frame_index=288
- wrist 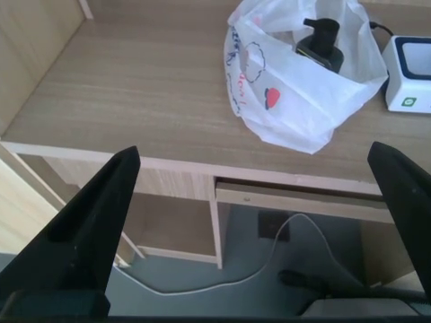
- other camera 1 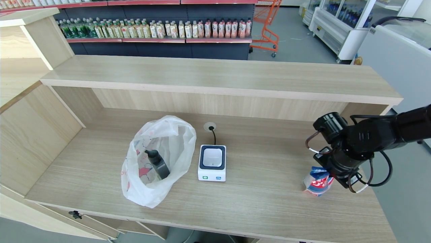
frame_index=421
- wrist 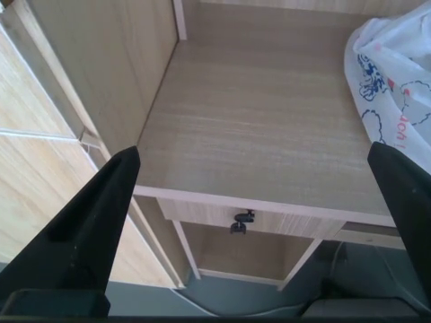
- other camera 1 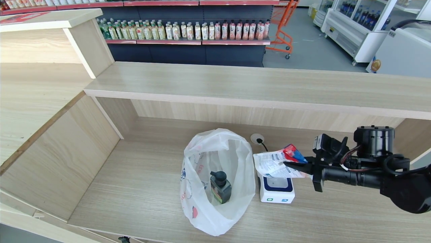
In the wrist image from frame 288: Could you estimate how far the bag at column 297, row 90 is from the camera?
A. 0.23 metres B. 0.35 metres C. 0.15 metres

B.

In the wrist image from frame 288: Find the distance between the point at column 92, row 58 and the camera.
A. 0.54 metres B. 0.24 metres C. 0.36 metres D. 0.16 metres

A.

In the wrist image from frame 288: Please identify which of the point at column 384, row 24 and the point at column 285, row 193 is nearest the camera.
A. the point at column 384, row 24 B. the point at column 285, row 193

B.

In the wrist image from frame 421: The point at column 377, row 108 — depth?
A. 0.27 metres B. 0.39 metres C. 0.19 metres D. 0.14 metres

B.

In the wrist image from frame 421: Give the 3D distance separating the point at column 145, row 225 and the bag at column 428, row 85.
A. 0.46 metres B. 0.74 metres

A.

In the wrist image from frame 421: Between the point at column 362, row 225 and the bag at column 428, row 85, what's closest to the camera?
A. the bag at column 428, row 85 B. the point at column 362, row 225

A.

